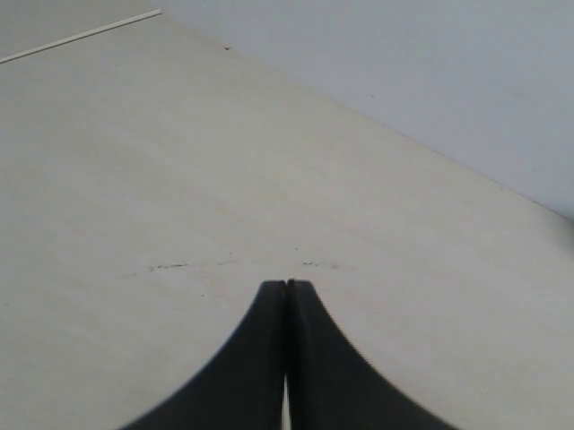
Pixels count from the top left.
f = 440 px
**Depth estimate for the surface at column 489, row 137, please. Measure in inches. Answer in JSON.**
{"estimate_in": 24.7}

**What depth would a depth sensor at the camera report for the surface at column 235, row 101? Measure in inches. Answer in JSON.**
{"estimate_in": 21.7}

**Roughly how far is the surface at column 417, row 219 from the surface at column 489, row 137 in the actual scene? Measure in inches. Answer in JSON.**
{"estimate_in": 8.6}

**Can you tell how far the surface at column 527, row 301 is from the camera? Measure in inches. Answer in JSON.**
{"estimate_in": 17.9}

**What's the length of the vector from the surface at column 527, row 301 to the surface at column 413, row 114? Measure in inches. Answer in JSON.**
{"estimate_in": 11.9}

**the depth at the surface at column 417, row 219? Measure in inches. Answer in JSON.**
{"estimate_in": 19.6}

